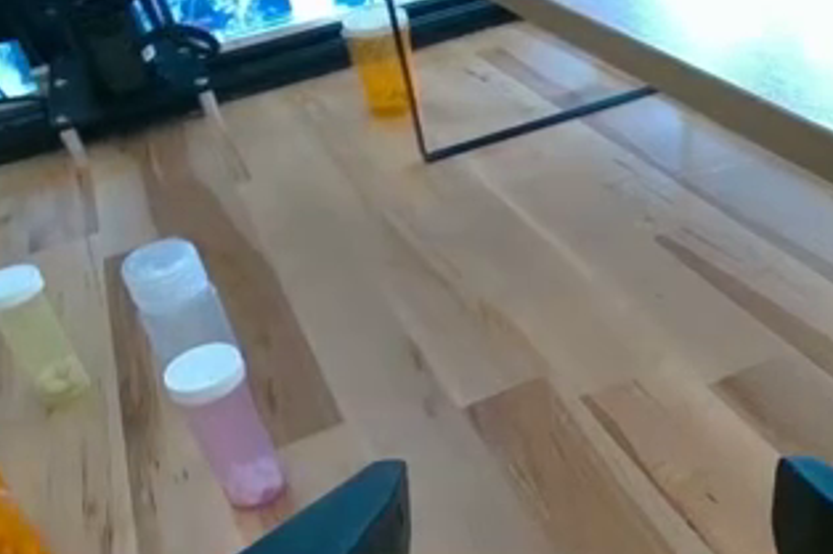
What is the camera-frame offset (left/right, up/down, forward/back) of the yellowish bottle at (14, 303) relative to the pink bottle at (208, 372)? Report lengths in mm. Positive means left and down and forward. (108, -27, 68)
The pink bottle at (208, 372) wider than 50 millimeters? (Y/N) N
